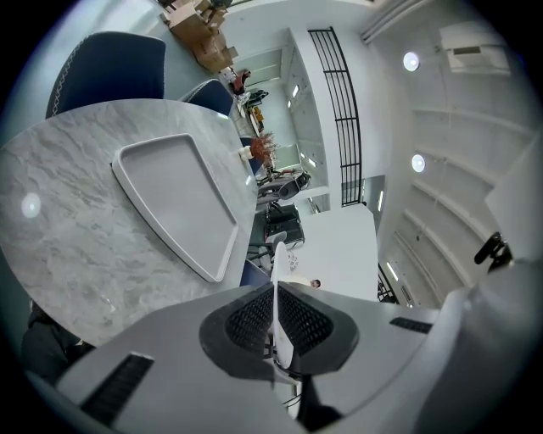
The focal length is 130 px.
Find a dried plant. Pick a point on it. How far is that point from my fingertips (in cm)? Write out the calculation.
Where the fingertips would meet: pixel (281, 277), depth ≈ 11.0 cm
Dried plant: pixel (263, 147), depth ≈ 78.3 cm
Ahead = object depth - fingertip depth = 78.3 - 11.0 = 67.3 cm
Right of the fingertips ≈ -7.1 cm
Down from the fingertips ≈ -52.6 cm
Distance = √(ahead² + right² + down²) = √(67.3² + (-7.1)² + (-52.6)²) = 85.7 cm
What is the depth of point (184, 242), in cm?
27.2
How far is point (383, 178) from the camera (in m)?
4.06
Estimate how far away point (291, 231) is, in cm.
340.2
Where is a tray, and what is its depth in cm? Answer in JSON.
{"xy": [165, 176], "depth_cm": 24.4}
